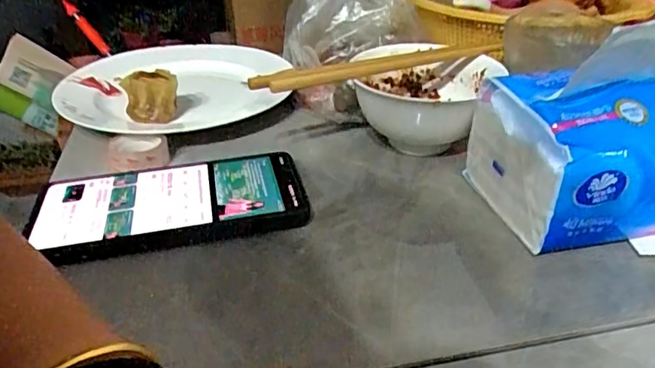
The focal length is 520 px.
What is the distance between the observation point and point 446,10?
1.523 ft

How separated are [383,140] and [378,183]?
0.049 metres

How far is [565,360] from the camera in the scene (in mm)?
236

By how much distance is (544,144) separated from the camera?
27.5cm

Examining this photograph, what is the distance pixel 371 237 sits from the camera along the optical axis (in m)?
0.315

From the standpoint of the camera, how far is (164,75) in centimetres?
42.0

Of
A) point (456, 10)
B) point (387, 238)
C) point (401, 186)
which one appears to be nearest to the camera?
point (387, 238)

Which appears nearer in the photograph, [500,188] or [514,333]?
[514,333]

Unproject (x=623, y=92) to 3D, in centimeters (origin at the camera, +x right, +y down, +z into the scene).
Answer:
(16.4, -5.1, 28.2)

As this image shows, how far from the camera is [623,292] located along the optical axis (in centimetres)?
26.7

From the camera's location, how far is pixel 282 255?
12.11 inches

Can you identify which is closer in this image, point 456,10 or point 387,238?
point 387,238

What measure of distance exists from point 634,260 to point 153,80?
35.8 cm

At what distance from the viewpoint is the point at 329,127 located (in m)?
0.432

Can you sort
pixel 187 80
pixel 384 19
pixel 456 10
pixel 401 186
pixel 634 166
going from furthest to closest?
pixel 187 80
pixel 456 10
pixel 384 19
pixel 401 186
pixel 634 166

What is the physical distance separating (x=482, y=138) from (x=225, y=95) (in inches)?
11.97

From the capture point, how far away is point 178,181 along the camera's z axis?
344 mm

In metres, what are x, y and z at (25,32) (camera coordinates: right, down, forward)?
(-0.753, -0.378, 1.298)

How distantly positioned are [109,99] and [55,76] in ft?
3.077

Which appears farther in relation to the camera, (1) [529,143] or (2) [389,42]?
(2) [389,42]

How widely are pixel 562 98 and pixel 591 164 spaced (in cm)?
4.6

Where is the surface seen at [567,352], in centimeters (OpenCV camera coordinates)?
(11.2, 7.8, 23.9)

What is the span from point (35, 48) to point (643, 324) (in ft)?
4.491
